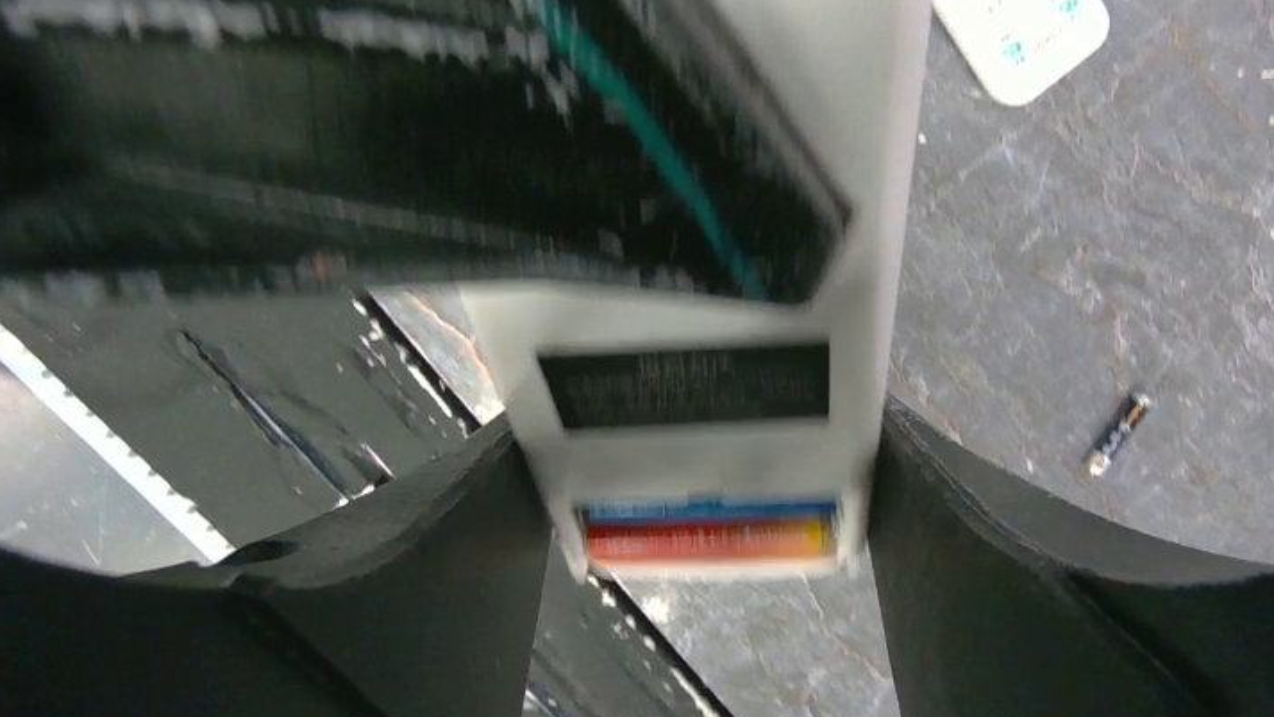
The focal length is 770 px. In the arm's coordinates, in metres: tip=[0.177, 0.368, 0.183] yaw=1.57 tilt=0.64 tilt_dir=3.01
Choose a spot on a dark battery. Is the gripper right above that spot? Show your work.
Dark battery: pixel (1137, 404)
Spot straight below the gripper: (707, 402)
Error right in the image ≈ 0.206 m
Error up in the image ≈ -0.074 m
Image right, in the arm's axes = (cos(yaw), sin(yaw)) = (cos(1.57), sin(1.57)) = (0.001, 1.000)
Image up, in the arm's axes = (-sin(yaw), cos(yaw)) = (-1.000, 0.001)
Move = error right × image right + error up × image up = 0.206 × (0.001, 1.000) + (-0.074) × (-1.000, 0.001) = (0.074, 0.206) m
Goal = tip + move = (0.177, 0.368) + (0.074, 0.206) = (0.251, 0.574) m
Distance to move = √(0.074² + 0.206²) = 0.219 m
Lined up (within 0.02 m)? 0.219 ≥ 0.02, so no
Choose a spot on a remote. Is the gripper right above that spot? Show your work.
Remote: pixel (1021, 8)
Spot straight below the gripper: (707, 402)
Error right in the image ≈ 0.127 m
Error up in the image ≈ 0.090 m
Image right, in the arm's axes = (cos(yaw), sin(yaw)) = (cos(1.57), sin(1.57)) = (0.001, 1.000)
Image up, in the arm's axes = (-sin(yaw), cos(yaw)) = (-1.000, 0.001)
Move = error right × image right + error up × image up = 0.127 × (0.001, 1.000) + 0.090 × (-1.000, 0.001) = (-0.090, 0.127) m
Goal = tip + move = (0.177, 0.368) + (-0.090, 0.127) = (0.087, 0.495) m
Distance to move = √((-0.090)² + 0.127²) = 0.156 m
Lined up (within 0.02 m)? 0.156 ≥ 0.02, so no
